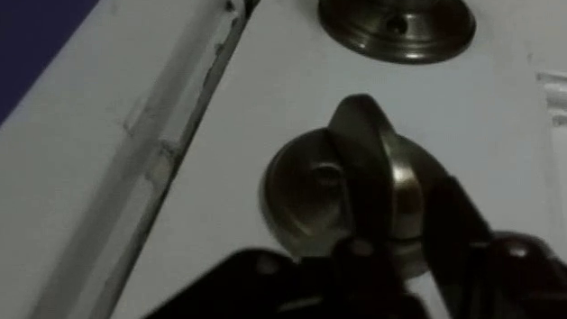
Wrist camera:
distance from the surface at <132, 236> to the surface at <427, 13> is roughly 6.1 inches
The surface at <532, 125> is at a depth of 9.8 inches.
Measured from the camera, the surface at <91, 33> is 9.3 inches away.
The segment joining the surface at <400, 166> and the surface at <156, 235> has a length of 2.9 inches.
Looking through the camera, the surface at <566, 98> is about 10.8 inches away.
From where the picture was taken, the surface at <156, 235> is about 7.7 inches away.
